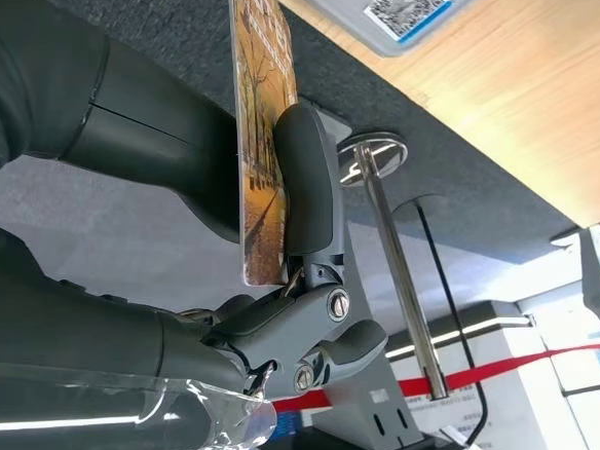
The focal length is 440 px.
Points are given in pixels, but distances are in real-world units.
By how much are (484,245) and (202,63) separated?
8.946 feet

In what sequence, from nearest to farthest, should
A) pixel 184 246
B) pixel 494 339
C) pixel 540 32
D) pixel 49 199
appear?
pixel 540 32 → pixel 49 199 → pixel 184 246 → pixel 494 339

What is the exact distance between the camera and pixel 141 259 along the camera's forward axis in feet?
7.847

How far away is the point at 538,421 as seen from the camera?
4766 mm

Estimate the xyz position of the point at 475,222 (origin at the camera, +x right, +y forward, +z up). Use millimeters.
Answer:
(1105, 2810, 16)

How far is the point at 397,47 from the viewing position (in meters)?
0.171

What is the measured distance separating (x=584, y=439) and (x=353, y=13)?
647.7cm

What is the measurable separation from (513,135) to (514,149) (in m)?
0.023

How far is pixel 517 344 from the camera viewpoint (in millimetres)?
5109

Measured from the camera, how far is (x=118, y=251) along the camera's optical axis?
2259mm

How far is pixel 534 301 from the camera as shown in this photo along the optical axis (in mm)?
5336

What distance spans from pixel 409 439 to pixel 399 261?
64.4 cm

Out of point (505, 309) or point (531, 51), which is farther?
point (505, 309)

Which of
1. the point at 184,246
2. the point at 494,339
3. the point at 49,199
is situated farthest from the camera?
the point at 494,339

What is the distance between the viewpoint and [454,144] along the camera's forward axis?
1858 mm

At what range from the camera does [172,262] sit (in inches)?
98.46

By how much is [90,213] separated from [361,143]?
3.857 ft

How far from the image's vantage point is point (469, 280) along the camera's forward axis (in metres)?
4.114

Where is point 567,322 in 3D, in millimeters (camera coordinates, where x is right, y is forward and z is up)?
(3050, 5052, -1108)

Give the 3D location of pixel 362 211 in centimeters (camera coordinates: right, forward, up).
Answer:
(33.1, 237.9, 7.4)

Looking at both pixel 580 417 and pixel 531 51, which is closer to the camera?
pixel 531 51

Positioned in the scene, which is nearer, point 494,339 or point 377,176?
point 377,176

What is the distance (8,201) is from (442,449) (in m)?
1.751
